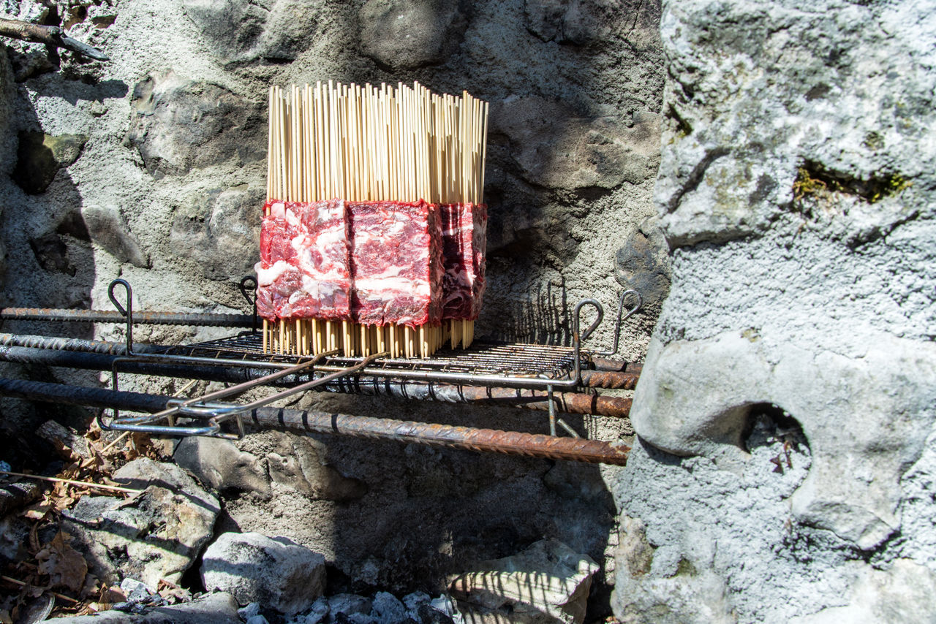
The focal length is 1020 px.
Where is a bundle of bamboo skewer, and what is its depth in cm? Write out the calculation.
Position in the image: (374, 170)
Edge pixels: (355, 354), (383, 84)
Size in pixels = √((383 - 355)² + (354 - 84)²) = 271 px
Real size ≈ 24.4 cm
Distance from the camera = focal length · real size / size in pixels = 1020 · 24.4 / 271 = 91.8 cm
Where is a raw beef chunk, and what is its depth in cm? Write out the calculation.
Position in the image: (396, 263)
Edge pixels: (391, 201), (400, 324)
Size in pixels = √((400 - 391)² + (324 - 201)²) = 123 px
Real size ≈ 10.9 cm
Distance from the camera = focal length · real size / size in pixels = 1020 · 10.9 / 123 = 90.4 cm
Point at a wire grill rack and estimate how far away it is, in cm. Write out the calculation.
Position in the image: (398, 367)
Edge pixels: (167, 352), (586, 359)
Size in pixels = √((586 - 167)² + (359 - 352)²) = 419 px
Real size ≈ 37.6 cm
Distance from the camera = focal length · real size / size in pixels = 1020 · 37.6 / 419 = 91.5 cm
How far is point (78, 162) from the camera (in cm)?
114.7
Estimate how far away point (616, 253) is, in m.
1.02
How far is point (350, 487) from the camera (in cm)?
109.4
